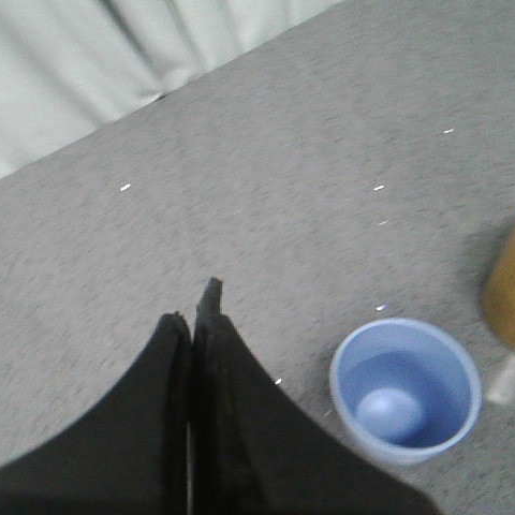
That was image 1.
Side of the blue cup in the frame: right.
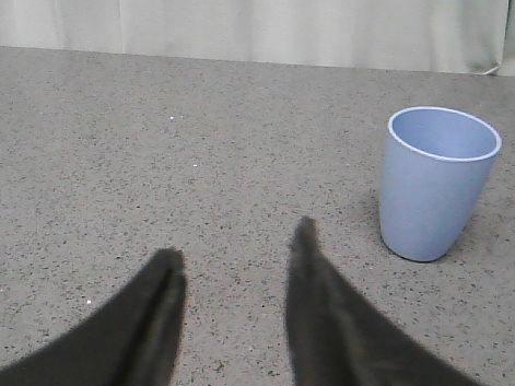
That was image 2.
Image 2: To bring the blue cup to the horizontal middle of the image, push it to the left.
